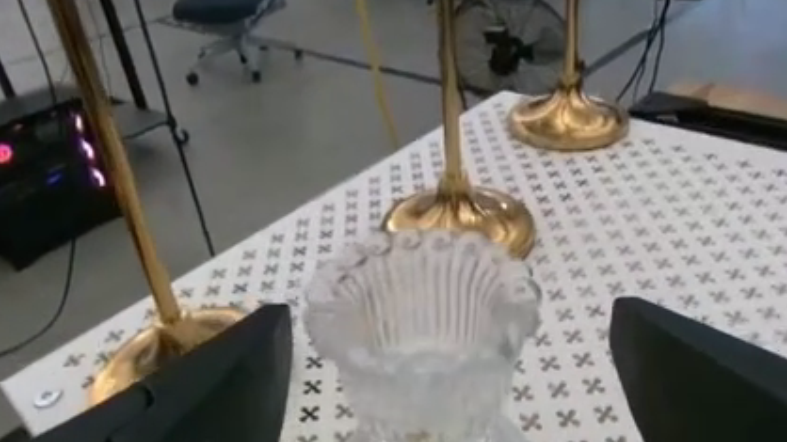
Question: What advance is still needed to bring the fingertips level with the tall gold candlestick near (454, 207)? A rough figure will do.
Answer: ~14 centimeters

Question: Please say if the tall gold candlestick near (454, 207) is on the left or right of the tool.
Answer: right

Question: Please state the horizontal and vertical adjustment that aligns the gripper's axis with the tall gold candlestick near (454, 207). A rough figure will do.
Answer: right by 2 centimeters, down by 3 centimeters

